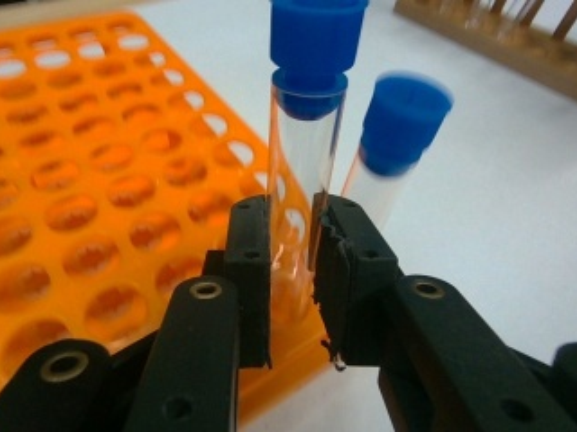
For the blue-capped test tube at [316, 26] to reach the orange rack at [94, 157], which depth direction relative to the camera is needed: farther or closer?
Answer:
Farther.
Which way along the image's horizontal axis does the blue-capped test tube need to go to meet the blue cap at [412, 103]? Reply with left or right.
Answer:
Right.
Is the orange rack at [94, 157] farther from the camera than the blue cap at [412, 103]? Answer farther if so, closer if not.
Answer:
Farther.
